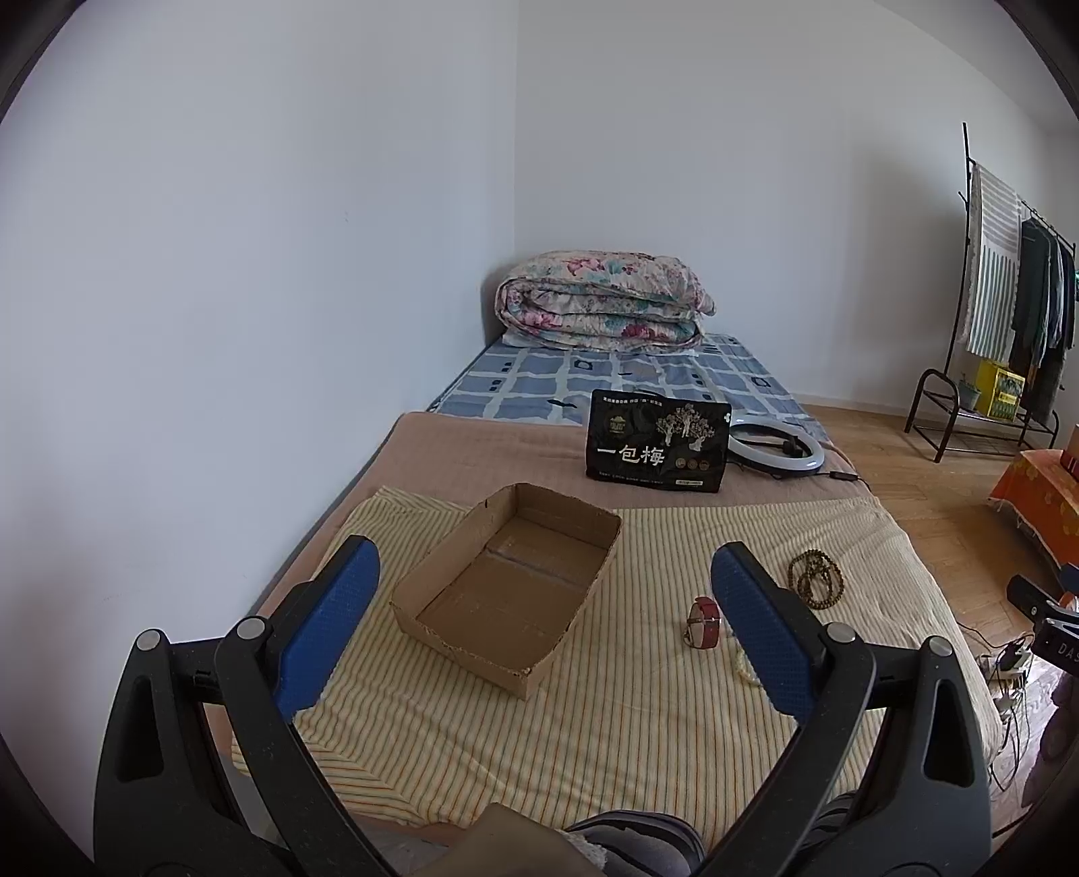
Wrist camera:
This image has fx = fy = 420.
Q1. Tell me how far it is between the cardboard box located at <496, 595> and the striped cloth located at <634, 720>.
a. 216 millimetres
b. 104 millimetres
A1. a.

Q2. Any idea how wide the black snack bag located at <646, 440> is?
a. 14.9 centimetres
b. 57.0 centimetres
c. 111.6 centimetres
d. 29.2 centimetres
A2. a.

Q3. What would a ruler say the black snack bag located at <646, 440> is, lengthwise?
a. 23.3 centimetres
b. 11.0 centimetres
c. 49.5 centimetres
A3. a.

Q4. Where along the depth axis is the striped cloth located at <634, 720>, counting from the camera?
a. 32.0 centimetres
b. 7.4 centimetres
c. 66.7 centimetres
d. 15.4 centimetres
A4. a.

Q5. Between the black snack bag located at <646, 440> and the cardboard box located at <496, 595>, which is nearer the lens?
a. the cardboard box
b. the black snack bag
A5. a.

